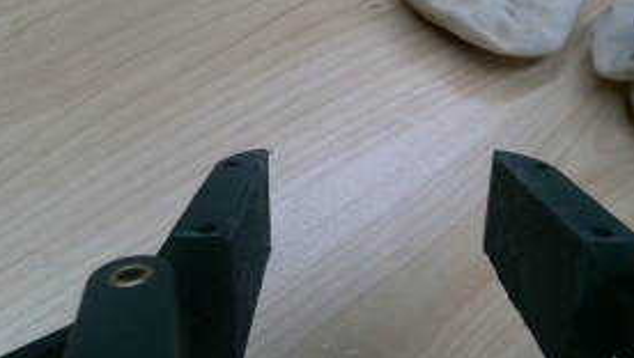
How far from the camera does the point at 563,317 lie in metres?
0.075

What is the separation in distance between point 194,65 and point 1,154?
7.4cm

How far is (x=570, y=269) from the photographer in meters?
0.073

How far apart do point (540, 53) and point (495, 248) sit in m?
0.120

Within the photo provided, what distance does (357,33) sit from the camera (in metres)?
0.210

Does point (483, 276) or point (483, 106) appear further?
point (483, 106)

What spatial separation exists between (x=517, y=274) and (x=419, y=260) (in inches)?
2.66

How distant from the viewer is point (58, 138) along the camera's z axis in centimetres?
17.8

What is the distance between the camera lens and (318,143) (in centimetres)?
17.9

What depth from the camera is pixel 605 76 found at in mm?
199

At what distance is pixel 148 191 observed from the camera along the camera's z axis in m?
0.167

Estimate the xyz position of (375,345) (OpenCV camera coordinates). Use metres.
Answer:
(0.017, 0.047, 0.142)

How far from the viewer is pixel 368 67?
199mm

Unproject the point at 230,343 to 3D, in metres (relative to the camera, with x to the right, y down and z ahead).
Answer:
(-0.013, 0.025, 0.079)

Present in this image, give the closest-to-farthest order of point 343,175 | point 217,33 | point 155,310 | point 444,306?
point 155,310
point 444,306
point 343,175
point 217,33

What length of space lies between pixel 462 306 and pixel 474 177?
0.153 ft

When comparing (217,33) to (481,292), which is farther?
(217,33)

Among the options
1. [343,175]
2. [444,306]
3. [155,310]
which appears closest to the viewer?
[155,310]

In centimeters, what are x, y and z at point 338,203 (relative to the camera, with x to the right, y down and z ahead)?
(0.7, 0.8, 16.6)

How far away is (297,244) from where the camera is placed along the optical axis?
158mm

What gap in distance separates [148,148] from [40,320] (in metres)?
0.063

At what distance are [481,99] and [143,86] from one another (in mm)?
130

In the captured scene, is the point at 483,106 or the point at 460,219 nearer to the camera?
the point at 460,219
